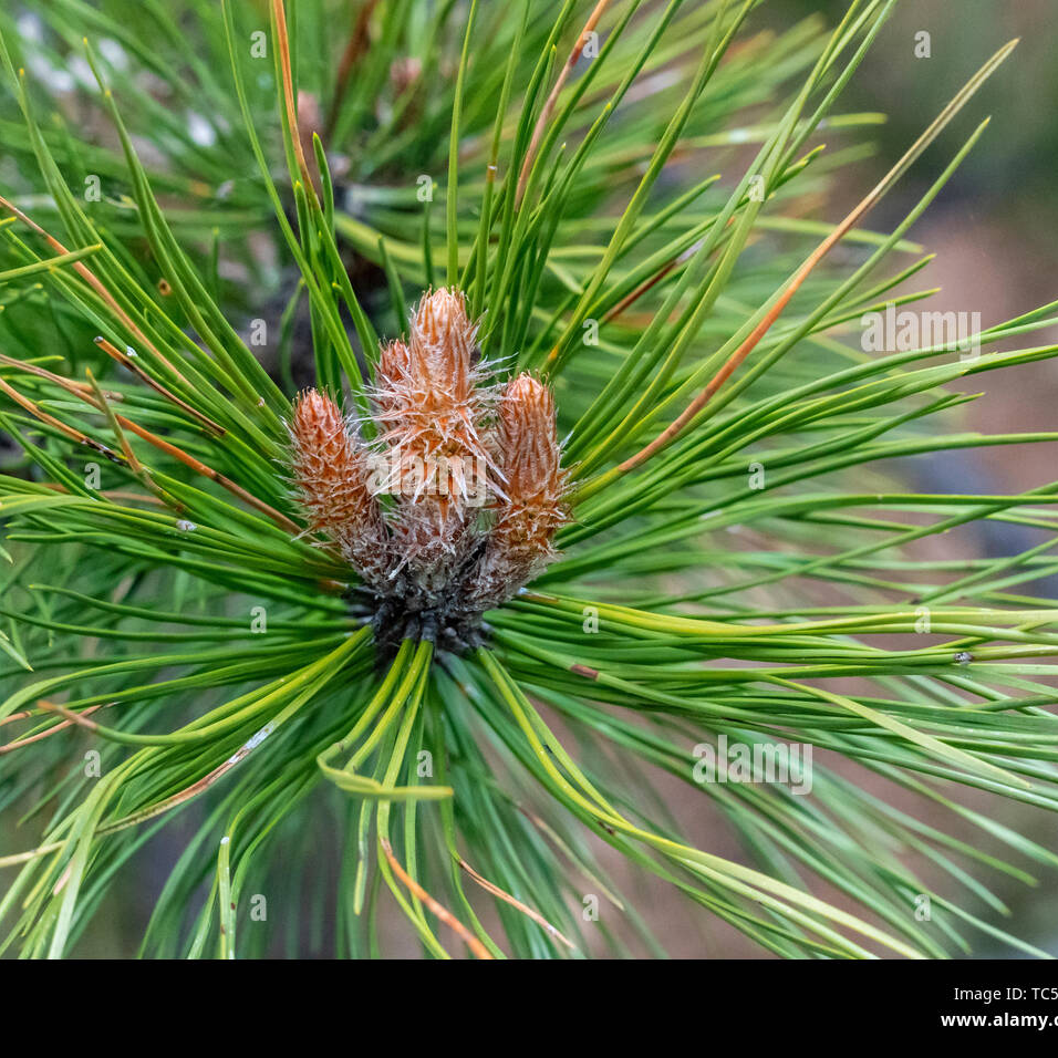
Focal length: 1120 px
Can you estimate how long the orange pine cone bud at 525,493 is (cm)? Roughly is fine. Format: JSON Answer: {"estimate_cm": 3}
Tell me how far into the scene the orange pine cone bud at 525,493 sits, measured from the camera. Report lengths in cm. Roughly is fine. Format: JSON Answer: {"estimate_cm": 14}
